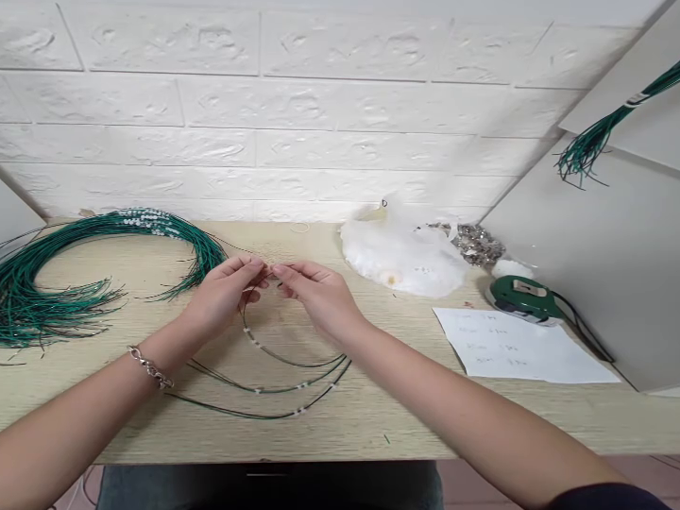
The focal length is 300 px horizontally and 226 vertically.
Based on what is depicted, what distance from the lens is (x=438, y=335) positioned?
0.404 metres

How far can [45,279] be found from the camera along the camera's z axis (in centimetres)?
31.9

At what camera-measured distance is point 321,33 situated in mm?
292

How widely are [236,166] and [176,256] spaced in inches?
7.88

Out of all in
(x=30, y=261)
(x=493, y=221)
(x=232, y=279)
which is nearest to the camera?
(x=232, y=279)

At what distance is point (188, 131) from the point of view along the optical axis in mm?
347

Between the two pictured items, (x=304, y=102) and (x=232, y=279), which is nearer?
(x=232, y=279)

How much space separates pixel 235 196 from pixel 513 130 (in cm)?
40.6

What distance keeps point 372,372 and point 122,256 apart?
37.1 centimetres

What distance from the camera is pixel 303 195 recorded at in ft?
1.603

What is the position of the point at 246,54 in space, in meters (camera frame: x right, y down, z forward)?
(-0.097, -0.288, 0.289)

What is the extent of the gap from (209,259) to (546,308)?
42.5 cm

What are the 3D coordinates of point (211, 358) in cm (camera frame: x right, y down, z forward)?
(-13.3, 14.3, 30.3)

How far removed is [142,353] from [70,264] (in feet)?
0.837

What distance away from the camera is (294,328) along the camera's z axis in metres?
0.359

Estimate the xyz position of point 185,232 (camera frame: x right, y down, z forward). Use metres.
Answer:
(-0.230, -0.045, 0.415)

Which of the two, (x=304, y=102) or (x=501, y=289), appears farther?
(x=501, y=289)

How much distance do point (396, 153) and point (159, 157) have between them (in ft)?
1.121

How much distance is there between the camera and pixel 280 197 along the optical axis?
48.2 cm

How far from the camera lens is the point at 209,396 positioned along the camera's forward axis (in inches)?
10.98

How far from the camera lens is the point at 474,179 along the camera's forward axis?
53.0 cm

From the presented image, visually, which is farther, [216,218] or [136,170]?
[216,218]

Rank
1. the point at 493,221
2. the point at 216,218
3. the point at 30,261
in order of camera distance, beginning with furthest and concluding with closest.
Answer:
1. the point at 493,221
2. the point at 216,218
3. the point at 30,261
